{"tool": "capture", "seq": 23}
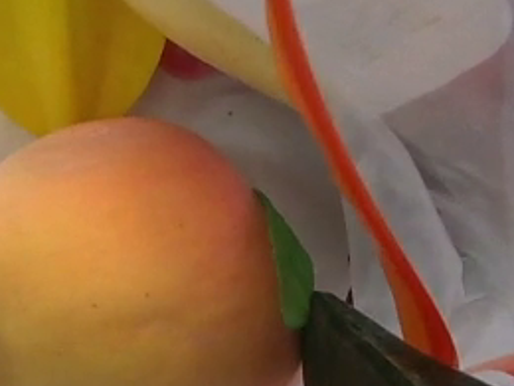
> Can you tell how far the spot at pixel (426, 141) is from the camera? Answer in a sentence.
The estimated depth of the spot at pixel (426, 141) from the camera is 0.15 m.
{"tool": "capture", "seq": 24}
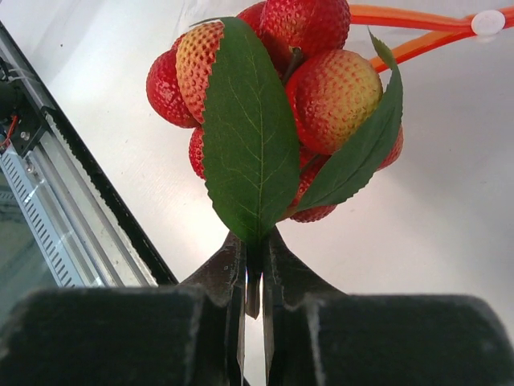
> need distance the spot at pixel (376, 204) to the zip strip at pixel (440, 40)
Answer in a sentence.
The segment joining the spot at pixel (376, 204) and the zip strip at pixel (440, 40) has a length of 0.15 m.
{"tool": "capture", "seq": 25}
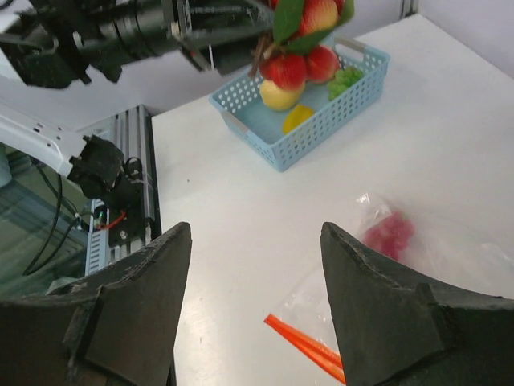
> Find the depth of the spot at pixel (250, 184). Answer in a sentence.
In this image, the depth of the spot at pixel (250, 184) is roughly 0.58 m.
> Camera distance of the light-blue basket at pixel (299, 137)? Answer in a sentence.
The photo places the light-blue basket at pixel (299, 137) at a depth of 0.54 m.
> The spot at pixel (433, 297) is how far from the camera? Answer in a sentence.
The distance between the lens and the spot at pixel (433, 297) is 0.06 m.
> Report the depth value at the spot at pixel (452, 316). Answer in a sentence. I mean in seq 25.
The estimated depth of the spot at pixel (452, 316) from the camera is 0.05 m.
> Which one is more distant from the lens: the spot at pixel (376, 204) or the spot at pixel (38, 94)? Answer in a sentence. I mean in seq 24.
From the camera's viewpoint, the farther of the spot at pixel (376, 204) and the spot at pixel (38, 94) is the spot at pixel (38, 94).
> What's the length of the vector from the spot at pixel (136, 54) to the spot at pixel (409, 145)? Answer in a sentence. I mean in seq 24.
The segment joining the spot at pixel (136, 54) and the spot at pixel (409, 145) has a length of 0.36 m.
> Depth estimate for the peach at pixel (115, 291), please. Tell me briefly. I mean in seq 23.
The peach at pixel (115, 291) sits 0.12 m from the camera.
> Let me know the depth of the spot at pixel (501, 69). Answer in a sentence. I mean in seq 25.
Relative to the camera, the spot at pixel (501, 69) sits at a depth of 0.60 m.
